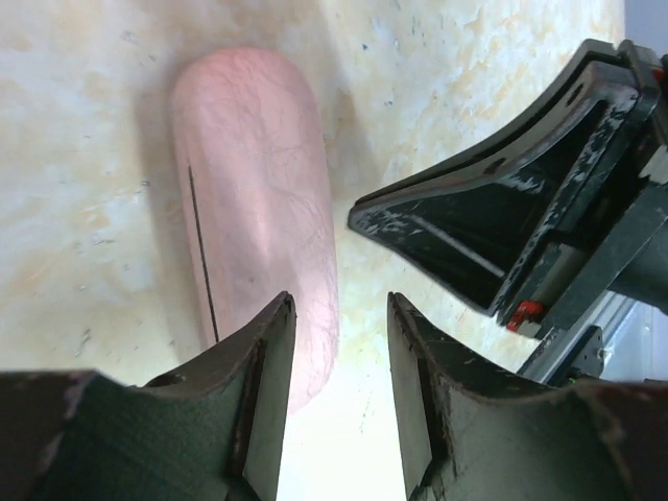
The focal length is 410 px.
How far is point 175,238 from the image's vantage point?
0.173 meters

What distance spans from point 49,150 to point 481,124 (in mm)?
269

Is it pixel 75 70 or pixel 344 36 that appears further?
pixel 344 36

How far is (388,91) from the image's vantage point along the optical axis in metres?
0.240

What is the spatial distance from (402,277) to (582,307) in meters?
0.132

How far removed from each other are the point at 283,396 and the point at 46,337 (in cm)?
9.7

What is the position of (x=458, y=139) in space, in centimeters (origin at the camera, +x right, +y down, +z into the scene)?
(8.4, -7.9, 28.7)

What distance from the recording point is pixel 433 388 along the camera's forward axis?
73 millimetres

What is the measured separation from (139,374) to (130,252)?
52 millimetres

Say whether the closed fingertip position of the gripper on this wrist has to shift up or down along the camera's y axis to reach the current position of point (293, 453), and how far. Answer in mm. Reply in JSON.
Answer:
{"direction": "down", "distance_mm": 95}

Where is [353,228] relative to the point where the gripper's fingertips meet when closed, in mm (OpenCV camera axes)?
(6, -30, 49)

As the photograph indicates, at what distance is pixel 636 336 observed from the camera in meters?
0.612

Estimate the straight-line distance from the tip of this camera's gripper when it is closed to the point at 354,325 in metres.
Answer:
0.100

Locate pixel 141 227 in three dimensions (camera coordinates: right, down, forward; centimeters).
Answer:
(-8.0, -1.0, 16.4)

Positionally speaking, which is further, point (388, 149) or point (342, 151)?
point (388, 149)

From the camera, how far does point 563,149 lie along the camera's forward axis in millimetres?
126

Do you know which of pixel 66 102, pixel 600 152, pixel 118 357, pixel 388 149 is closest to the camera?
pixel 600 152

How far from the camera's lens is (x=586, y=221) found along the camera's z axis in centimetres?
13.3

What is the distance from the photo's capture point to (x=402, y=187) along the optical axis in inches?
7.18

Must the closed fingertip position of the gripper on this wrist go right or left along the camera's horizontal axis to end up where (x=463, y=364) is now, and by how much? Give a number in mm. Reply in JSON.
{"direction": "right", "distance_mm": 24}

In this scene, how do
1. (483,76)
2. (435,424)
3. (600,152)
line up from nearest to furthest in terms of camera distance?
1. (435,424)
2. (600,152)
3. (483,76)

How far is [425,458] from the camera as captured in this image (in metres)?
0.079

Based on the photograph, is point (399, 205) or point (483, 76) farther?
point (483, 76)

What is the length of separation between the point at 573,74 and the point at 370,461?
0.248 metres

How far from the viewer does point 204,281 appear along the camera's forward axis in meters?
0.166

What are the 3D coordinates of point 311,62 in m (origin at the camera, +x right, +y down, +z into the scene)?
(-0.014, -0.095, 0.205)

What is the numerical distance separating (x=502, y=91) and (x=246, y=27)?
8.52 inches
